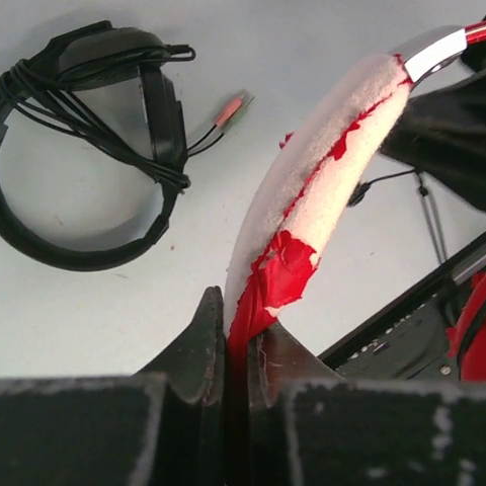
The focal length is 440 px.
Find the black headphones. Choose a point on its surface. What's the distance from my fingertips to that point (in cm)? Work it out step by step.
Where the fingertips would meet: pixel (239, 296), depth ≈ 14.9 cm
Black headphones: pixel (97, 56), depth ≈ 30.9 cm
Forward = object depth - fingertip depth = 30.9 - 14.9 = 16.0 cm
Right of the fingertips ≈ -10.3 cm
Down from the fingertips ≈ -15.2 cm
Total distance = sqrt(forward^2 + right^2 + down^2) = sqrt(16.0^2 + (-10.3)^2 + (-15.2)^2) = 24.4 cm
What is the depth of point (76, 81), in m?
0.327
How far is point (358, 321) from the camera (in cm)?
44.8
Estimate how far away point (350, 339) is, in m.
0.447
